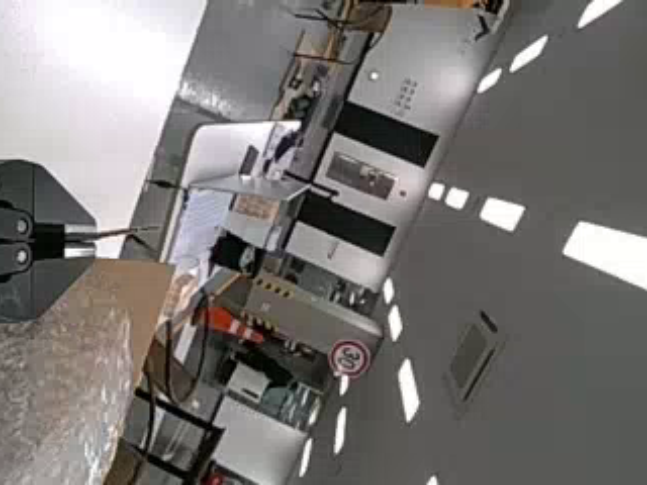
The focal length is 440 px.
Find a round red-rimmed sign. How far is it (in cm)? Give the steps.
Position in the image: (350, 358)
Edge pixels: (330, 358), (368, 358)
Span in the image = 368 - 330 = 38 px
Real span: about 45.0 cm
Depth = focal length * real span / span in the image = 440 * 45.0 / 38 = 521.1 cm
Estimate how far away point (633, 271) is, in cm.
242.7
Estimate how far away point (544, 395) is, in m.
2.757
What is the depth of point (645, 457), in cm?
188.4
